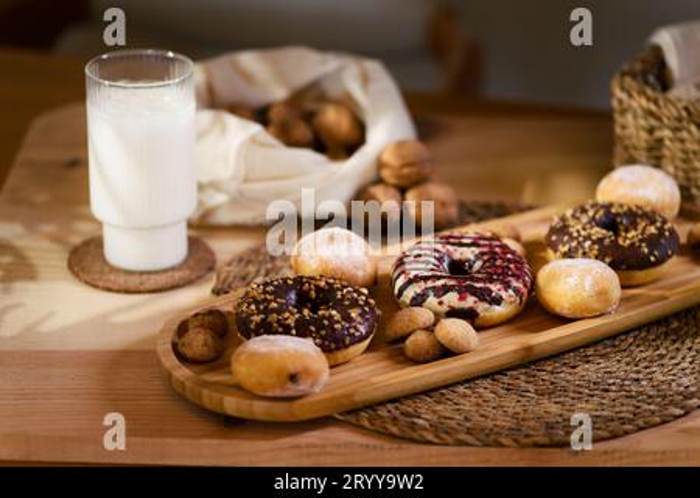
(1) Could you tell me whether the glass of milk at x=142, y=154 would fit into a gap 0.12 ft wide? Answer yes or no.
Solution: No
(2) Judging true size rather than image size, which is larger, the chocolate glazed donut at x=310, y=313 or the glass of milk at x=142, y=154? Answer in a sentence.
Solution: That would be the glass of milk.
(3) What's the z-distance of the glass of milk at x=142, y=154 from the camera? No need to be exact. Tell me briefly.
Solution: Somewhere near 4 ft.
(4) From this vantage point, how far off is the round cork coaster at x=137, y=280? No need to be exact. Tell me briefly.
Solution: 4 ft.
